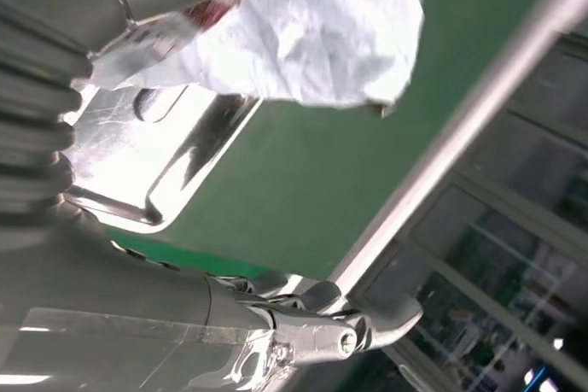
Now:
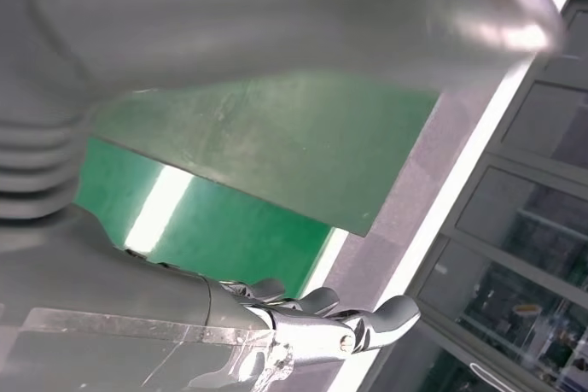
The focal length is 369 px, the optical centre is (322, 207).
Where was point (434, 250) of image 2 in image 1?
[387, 252]
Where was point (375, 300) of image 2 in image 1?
hidden
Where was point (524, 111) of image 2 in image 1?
[495, 137]
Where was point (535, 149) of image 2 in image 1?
[497, 176]
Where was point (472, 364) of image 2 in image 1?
[400, 365]
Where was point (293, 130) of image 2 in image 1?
[275, 198]
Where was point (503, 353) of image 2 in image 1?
[429, 354]
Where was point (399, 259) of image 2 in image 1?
[353, 256]
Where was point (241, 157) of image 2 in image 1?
[222, 223]
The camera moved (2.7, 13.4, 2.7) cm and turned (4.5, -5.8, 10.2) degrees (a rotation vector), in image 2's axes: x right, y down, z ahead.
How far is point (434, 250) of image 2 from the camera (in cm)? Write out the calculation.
Same point in image 1: (387, 252)
Lens distortion: small
Without the rotation = (387, 252) rotated by (-4.5, 5.8, -10.2) degrees = (437, 267)
Disparity in y = 267 - 250 = 17 px
Pixels from centre = 267 - 207 = 60 px
Depth = (focal length * move down - pixels from centre * move ahead) / disparity = (369 * 13.4 - 60 * 2.7) / 17 = (4944.6 - 162) / 17 = 4782.6 / 17 = 281.3 cm
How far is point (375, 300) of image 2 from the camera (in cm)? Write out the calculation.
Same point in image 1: hidden, so can't triangulate
Estimated depth ≈ 267.2 cm
